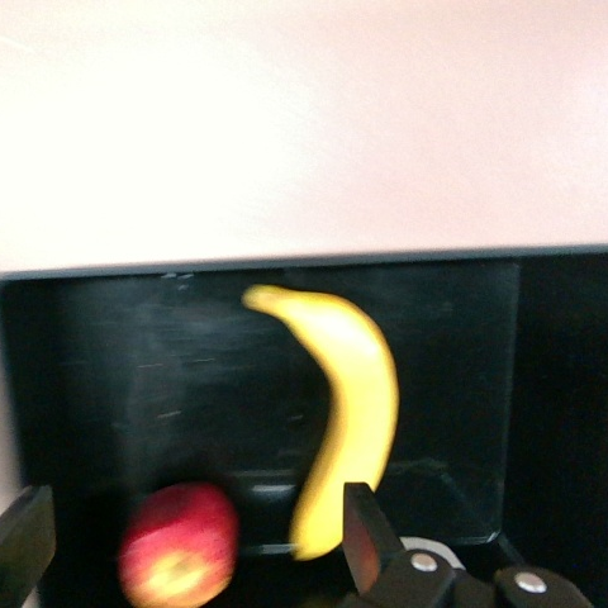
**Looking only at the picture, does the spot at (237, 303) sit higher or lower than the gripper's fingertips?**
higher

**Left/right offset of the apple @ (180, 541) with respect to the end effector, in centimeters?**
2.1 cm left

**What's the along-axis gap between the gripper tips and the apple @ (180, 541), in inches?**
~4.9 in

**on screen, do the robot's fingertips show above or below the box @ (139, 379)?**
below

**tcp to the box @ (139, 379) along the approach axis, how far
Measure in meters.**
~0.184 m

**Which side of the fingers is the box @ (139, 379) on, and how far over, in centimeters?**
5.5 cm left

